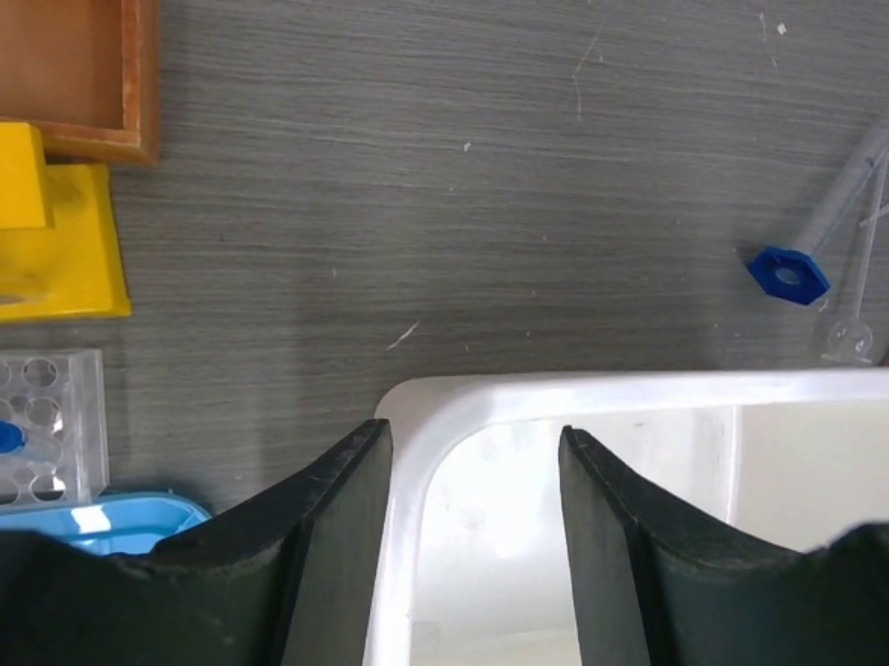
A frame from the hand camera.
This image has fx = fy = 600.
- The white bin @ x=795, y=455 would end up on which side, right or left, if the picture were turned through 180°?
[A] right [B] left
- B
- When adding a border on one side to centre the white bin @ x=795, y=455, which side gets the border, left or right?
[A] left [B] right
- B
